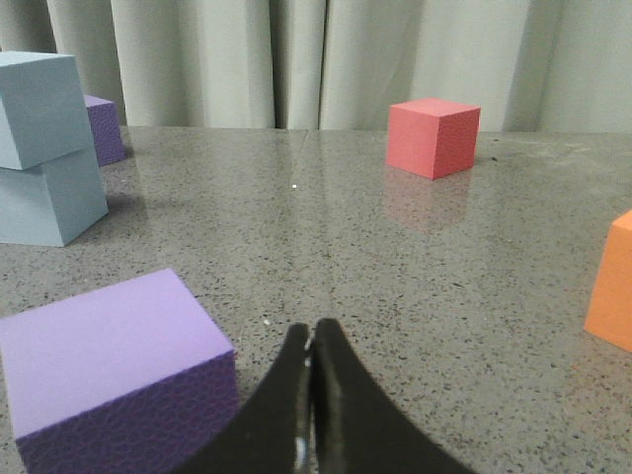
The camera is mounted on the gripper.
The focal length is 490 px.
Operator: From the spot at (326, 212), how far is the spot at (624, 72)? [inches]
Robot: Roughly 17.3 inches in a straight line.
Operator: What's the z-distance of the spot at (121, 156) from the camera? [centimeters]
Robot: It's 50.9 centimeters away.
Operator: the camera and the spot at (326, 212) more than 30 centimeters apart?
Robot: Yes.
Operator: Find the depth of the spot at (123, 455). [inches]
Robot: 5.6 inches.
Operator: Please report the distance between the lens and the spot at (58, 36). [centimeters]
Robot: The depth is 60.8 centimeters.
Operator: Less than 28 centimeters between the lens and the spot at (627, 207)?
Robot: No.
